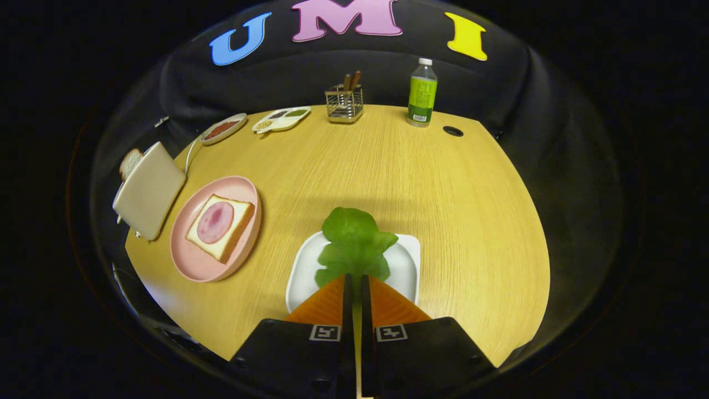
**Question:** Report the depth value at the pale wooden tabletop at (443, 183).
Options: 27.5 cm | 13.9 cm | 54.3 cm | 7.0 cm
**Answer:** 27.5 cm

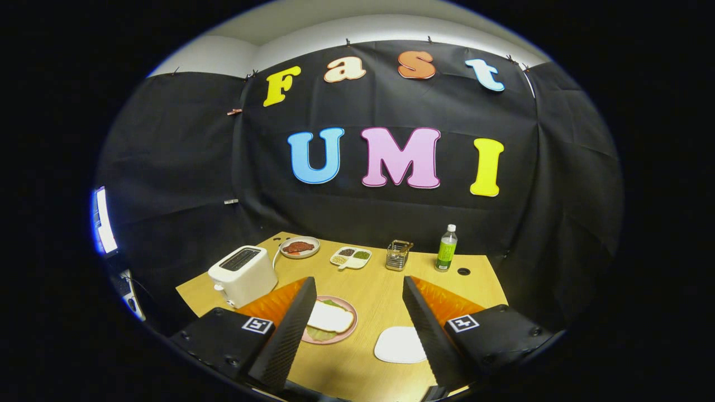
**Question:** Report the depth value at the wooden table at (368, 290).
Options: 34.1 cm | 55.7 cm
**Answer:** 55.7 cm

